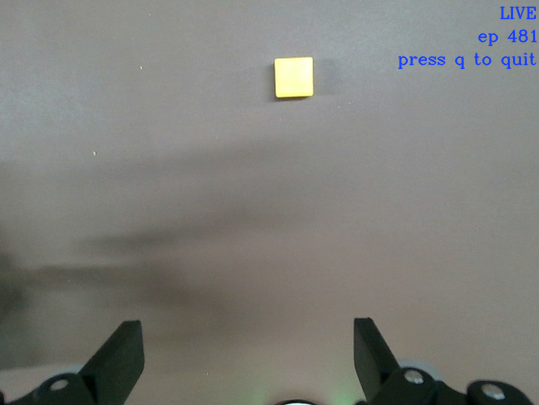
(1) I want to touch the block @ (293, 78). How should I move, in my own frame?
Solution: Relative to the jaws and in their own frame, the block @ (293, 78) is 4.3 cm to the right, 17.8 cm up and 34.9 cm forward.
